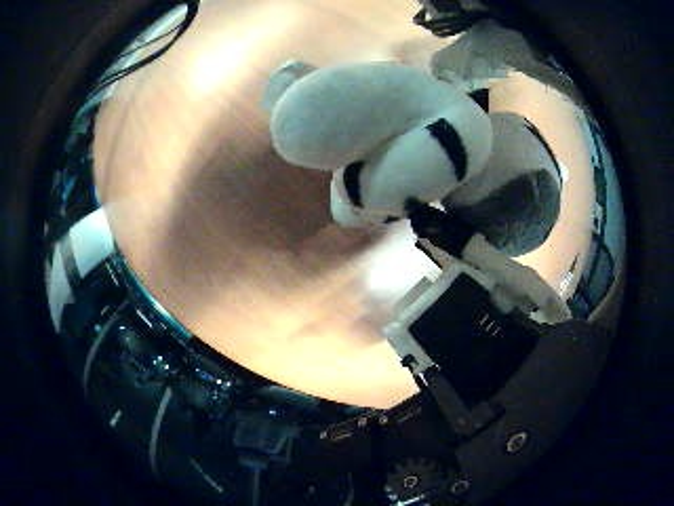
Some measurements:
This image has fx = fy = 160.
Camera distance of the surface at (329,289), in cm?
11.4 centimeters.
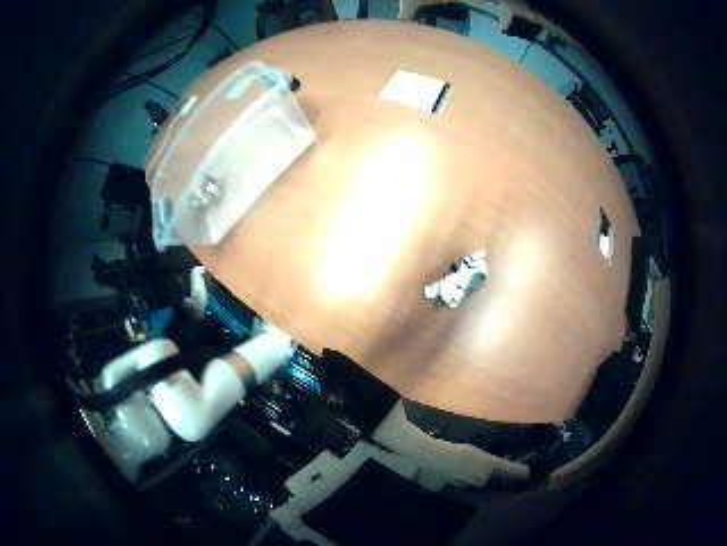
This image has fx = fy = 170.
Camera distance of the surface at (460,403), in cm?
30.8 centimeters.
